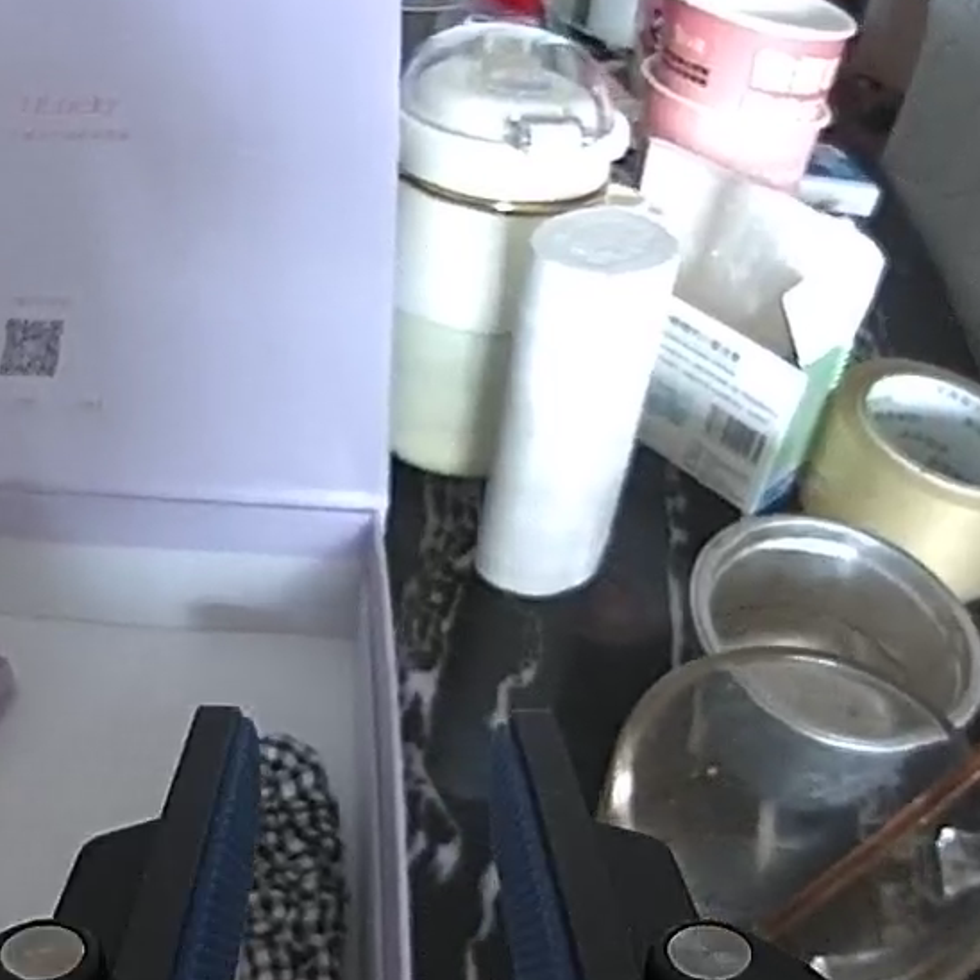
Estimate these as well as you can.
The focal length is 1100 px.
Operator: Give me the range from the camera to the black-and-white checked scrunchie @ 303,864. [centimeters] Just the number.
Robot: 26.3
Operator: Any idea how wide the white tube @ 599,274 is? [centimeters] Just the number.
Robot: 4.4
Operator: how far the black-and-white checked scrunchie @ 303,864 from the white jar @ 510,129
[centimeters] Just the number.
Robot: 23.0
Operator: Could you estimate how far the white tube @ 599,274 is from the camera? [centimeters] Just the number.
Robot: 31.2
